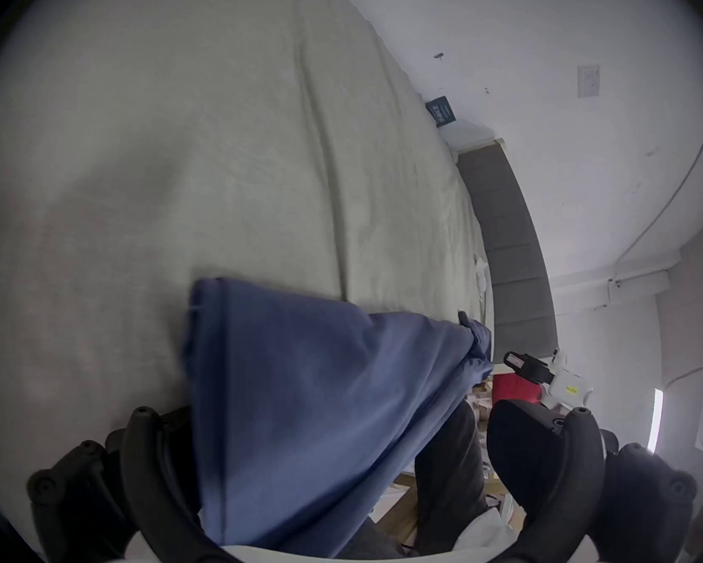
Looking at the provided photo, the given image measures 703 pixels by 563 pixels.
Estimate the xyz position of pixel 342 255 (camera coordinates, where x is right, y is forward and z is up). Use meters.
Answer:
(-0.006, 0.152, 0.016)

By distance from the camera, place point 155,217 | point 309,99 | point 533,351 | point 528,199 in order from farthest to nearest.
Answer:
1. point 528,199
2. point 533,351
3. point 309,99
4. point 155,217

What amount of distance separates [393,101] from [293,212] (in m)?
0.36

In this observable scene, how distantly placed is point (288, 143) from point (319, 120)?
4.5 centimetres

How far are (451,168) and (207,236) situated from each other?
40.69 inches

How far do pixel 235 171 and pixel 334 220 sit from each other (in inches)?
2.78

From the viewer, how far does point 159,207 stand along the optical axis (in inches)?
2.51

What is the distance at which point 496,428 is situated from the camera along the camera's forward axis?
0.234 ft

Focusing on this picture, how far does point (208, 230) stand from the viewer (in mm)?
81

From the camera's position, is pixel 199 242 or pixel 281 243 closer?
pixel 199 242

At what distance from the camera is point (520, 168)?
1.26 m

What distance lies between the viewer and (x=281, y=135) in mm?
115

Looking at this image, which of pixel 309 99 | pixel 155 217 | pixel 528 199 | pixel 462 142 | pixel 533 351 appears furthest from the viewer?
pixel 528 199

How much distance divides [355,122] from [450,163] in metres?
0.91

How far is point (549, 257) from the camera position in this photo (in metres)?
1.60

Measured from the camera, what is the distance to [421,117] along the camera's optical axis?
0.57 m

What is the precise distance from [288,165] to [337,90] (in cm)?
12.6

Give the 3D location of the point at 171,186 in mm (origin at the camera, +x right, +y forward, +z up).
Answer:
(-66, 67, 35)

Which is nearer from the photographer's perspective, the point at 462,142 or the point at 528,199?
the point at 462,142

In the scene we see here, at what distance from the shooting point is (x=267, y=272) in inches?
4.02

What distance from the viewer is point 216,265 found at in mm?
83

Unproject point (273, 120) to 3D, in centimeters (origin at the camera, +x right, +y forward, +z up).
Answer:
(-4.4, 11.0, 9.0)

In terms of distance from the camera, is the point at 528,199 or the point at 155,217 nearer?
the point at 155,217
